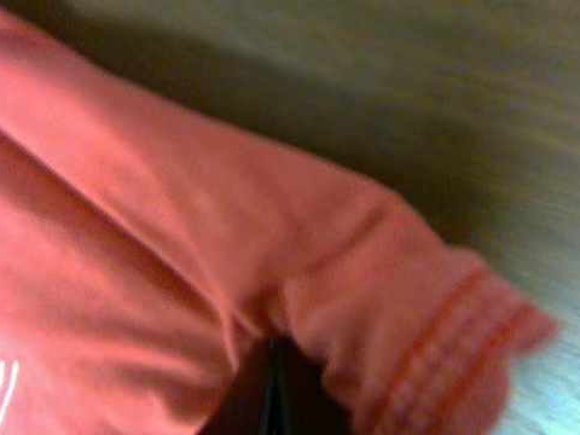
The distance from the camera to pixel column 288, row 294 is 85 millimetres.
Given pixel column 428, row 288 and pixel column 115, row 21, the farther one from the lens is pixel column 115, row 21.
Pixel column 502, row 267 lies at roughly 78 millimetres from the camera.
From the lens, pixel column 452, row 272 is about 77 millimetres away.
Pixel column 376, row 231 lies at roughly 81 millimetres from the camera.
